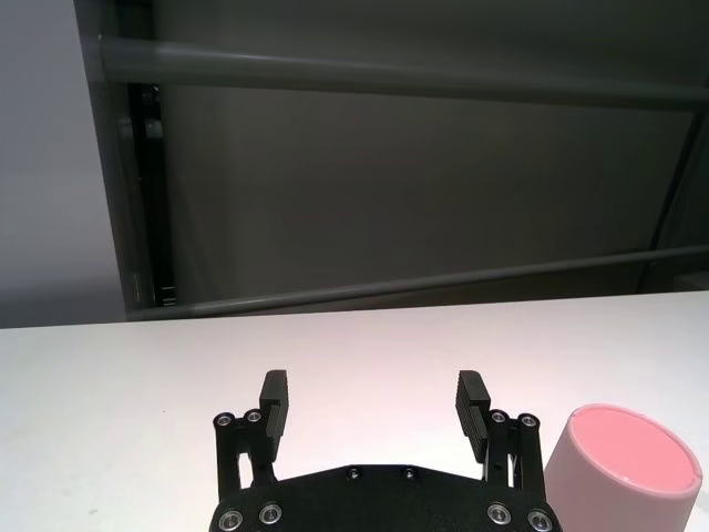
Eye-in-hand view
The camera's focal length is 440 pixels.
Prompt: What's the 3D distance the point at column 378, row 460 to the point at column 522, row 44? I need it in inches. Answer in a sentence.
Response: The point at column 378, row 460 and the point at column 522, row 44 sit about 36.4 in from each other.

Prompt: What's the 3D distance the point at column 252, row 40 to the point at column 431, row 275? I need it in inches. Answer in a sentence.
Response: The point at column 252, row 40 and the point at column 431, row 275 sit about 25.1 in from each other.

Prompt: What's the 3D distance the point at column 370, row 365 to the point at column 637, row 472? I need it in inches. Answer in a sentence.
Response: The point at column 370, row 365 and the point at column 637, row 472 sit about 8.8 in from each other.

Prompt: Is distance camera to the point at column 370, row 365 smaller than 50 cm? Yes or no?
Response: Yes

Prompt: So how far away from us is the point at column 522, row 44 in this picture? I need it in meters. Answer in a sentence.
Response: The range from the camera to the point at column 522, row 44 is 0.904 m.

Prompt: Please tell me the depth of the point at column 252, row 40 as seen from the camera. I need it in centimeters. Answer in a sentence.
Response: The z-distance from the camera to the point at column 252, row 40 is 71.4 cm.

